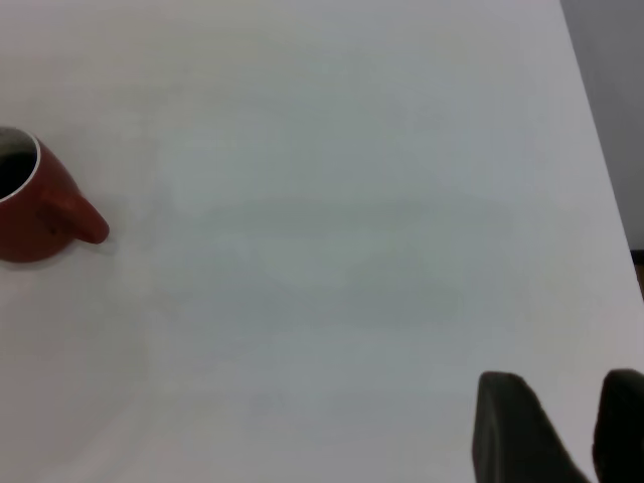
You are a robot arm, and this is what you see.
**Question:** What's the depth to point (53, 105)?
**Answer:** 601 millimeters

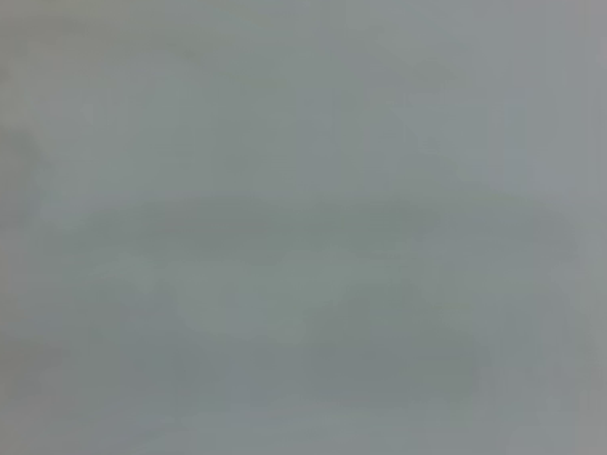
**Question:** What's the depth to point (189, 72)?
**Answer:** 599 millimeters

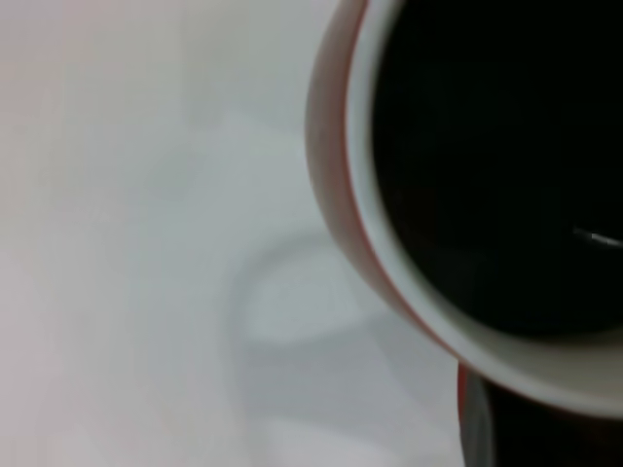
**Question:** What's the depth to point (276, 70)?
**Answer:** 169 millimeters

